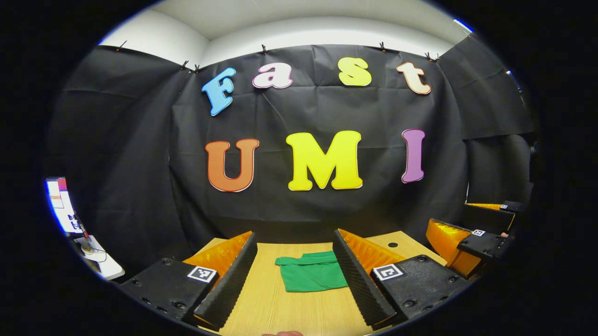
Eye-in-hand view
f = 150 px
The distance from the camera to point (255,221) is 0.670 m.
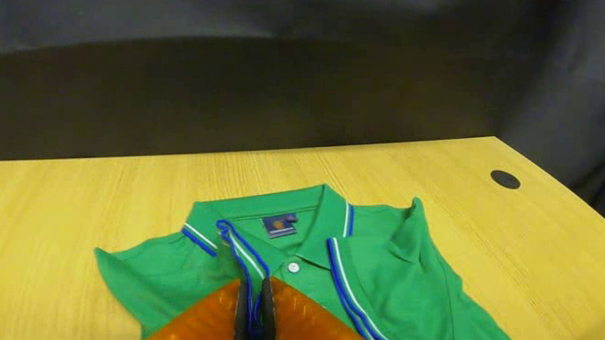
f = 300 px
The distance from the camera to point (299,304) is 0.124 m.
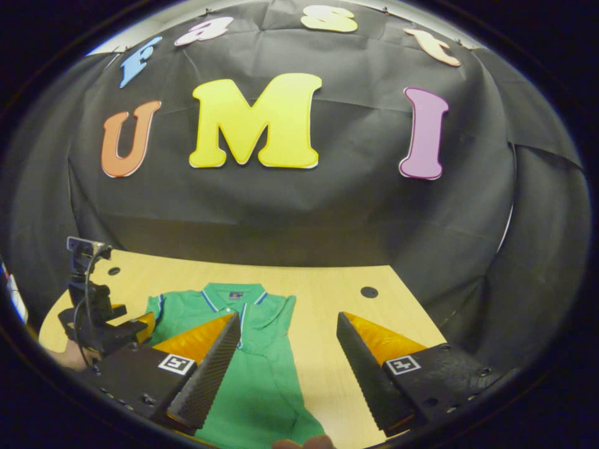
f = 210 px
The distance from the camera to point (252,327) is 0.373 m.
